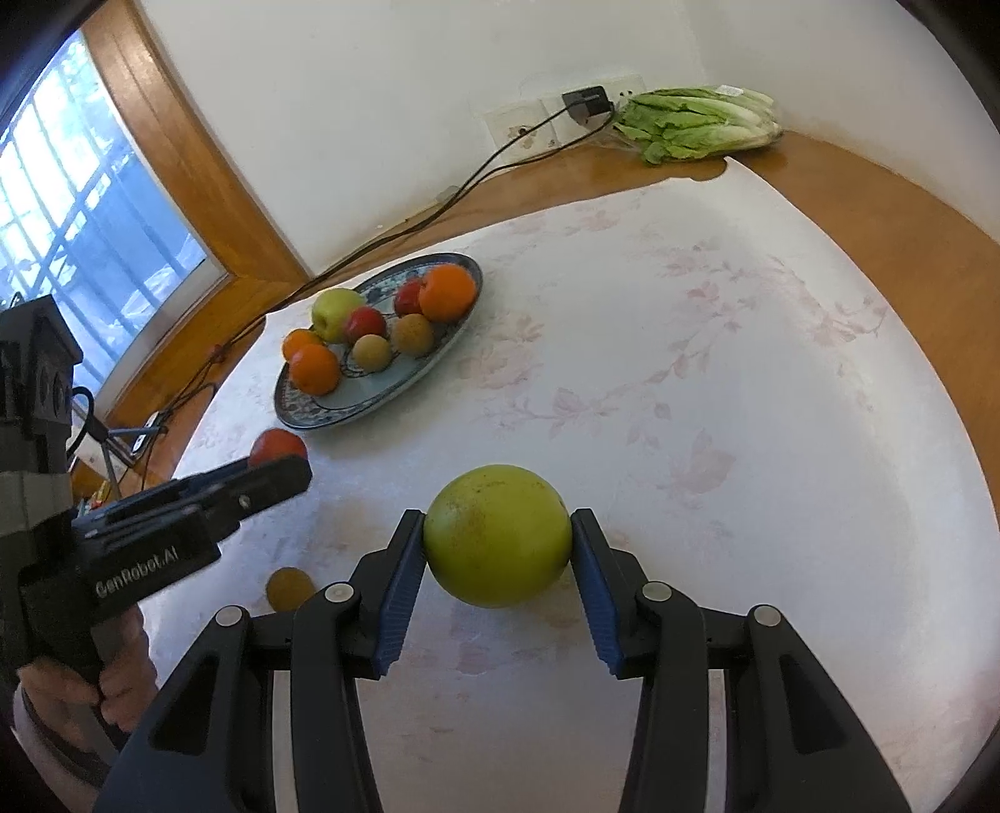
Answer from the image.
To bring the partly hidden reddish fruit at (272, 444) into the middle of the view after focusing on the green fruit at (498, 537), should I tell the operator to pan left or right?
Left

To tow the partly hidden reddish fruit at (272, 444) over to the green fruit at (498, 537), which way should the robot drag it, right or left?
Right

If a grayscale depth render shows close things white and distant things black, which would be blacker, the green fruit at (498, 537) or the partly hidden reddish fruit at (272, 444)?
The partly hidden reddish fruit

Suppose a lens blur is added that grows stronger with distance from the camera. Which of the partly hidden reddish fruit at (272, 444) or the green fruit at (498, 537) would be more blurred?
The partly hidden reddish fruit

